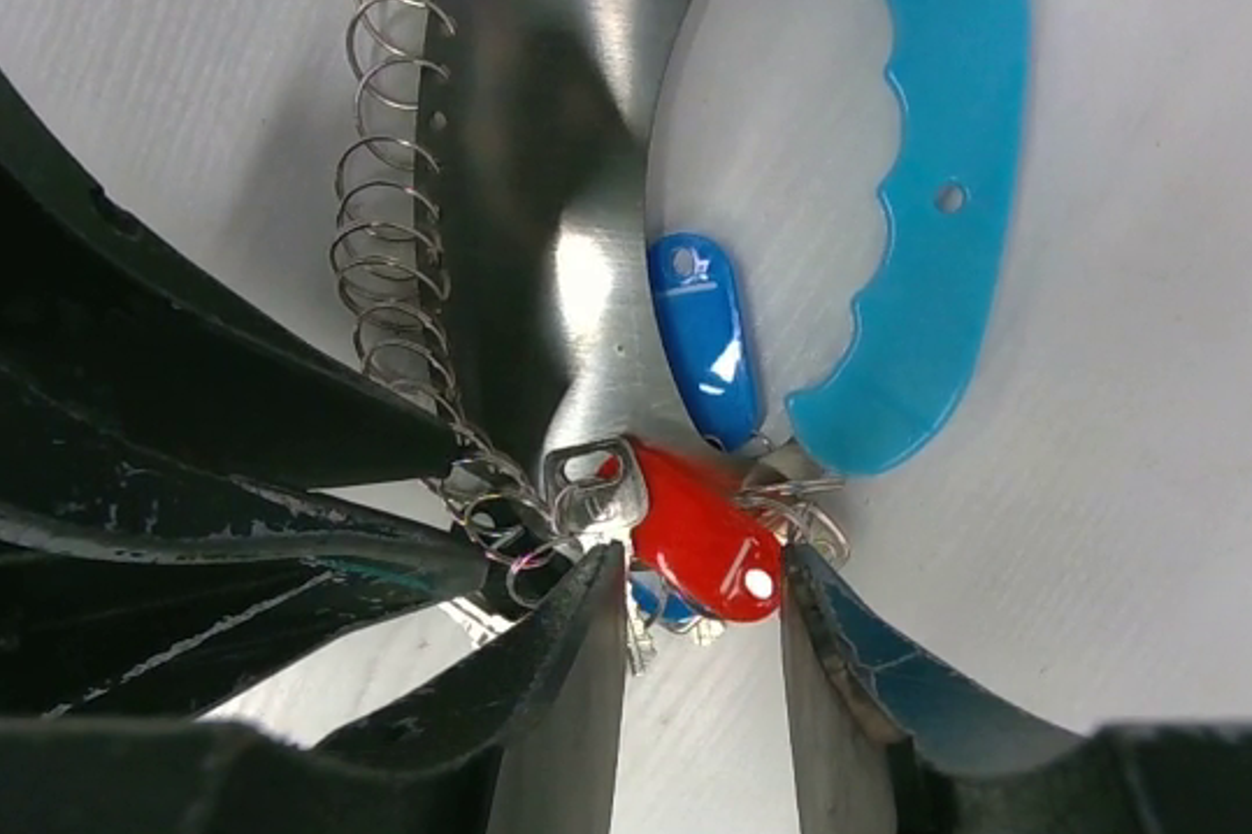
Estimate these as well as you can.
Relative to the photo, should the blue key at 704,340 be pushed down or up so it arrives at the red key at 711,544?
A: down
B: up
Answer: A
Does the blue key at 704,340 have a width larger than 40 mm?
A: Yes
B: No
Answer: B
